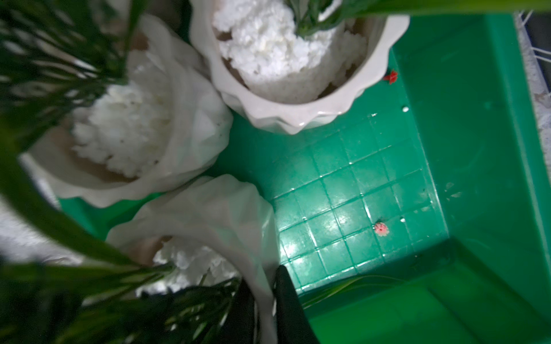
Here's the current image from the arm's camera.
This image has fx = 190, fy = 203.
The forward distance from the fingertips along the gripper's pointing direction to the potted gypsophila at (295, 56) is 47 mm.
The left/right displacement of the potted gypsophila at (295, 56) relative to the tool tip is 13 mm right.
